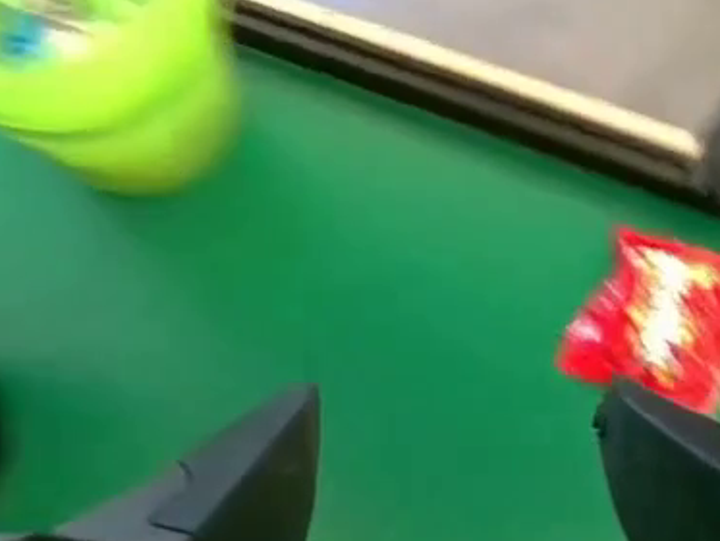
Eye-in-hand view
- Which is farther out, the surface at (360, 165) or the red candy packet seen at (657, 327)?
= surface at (360, 165)
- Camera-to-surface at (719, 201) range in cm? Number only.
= 29.9
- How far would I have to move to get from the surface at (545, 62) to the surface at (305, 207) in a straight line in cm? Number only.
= 122.9
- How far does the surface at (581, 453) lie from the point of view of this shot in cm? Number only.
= 27.2
